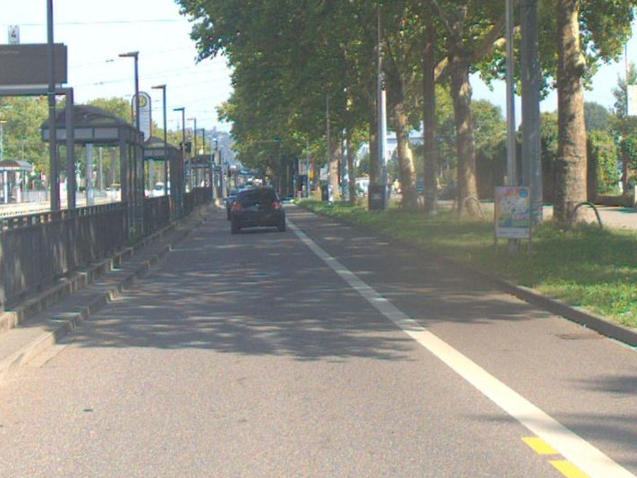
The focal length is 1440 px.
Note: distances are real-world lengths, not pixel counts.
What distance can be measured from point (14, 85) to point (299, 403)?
13796 millimetres

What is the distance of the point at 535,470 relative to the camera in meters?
7.93

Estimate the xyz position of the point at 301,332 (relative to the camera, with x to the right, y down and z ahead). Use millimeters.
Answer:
(-188, 957, 15574)

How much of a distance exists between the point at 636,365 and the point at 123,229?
756 inches

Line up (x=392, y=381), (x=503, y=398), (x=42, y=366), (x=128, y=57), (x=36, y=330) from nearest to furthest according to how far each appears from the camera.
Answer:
(x=503, y=398) → (x=392, y=381) → (x=42, y=366) → (x=36, y=330) → (x=128, y=57)

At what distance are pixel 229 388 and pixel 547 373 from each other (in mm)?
2677

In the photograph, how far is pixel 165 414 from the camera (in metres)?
9.88

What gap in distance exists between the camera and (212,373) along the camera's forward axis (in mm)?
12027

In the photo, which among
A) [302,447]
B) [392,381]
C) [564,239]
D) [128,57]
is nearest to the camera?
[302,447]

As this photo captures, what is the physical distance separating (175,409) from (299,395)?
3.41 ft

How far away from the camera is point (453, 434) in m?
9.18

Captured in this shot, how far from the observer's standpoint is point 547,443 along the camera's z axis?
871cm

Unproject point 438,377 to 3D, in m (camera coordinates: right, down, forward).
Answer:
(0.98, 1.07, 11.77)

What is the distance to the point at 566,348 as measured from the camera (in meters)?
13.6

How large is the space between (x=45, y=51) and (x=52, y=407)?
1339cm

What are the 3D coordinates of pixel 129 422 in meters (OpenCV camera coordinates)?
(-1.27, 1.17, 9.68)

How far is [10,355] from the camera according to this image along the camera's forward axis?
42.3 ft

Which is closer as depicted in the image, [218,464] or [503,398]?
[218,464]

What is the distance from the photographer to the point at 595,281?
791 inches

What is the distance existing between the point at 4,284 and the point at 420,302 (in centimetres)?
590

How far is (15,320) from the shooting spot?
15024mm

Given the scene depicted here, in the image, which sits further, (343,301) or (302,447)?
(343,301)

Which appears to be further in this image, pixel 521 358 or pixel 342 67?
pixel 342 67
